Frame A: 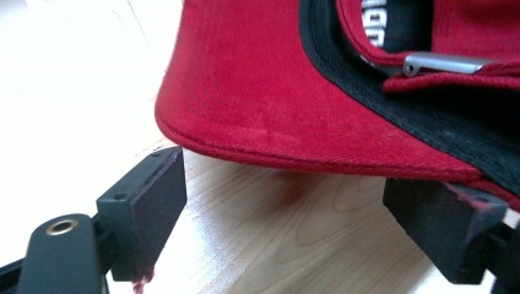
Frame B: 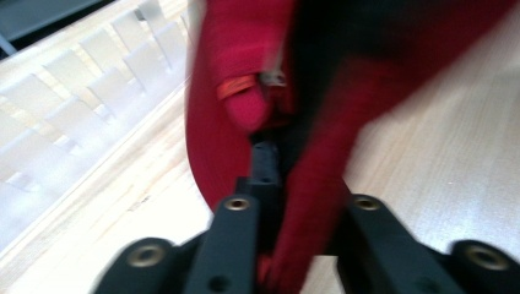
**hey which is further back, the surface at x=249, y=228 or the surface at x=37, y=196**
The surface at x=37, y=196 is further away.

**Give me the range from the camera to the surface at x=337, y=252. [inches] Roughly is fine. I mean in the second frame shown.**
3 inches or so.

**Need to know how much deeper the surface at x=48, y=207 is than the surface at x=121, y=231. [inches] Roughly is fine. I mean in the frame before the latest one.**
4 inches more distance.

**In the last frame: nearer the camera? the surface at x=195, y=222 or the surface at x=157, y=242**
Pretty sure it's the surface at x=157, y=242.

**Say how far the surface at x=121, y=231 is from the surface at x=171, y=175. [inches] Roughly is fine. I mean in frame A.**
Close to 1 inch.

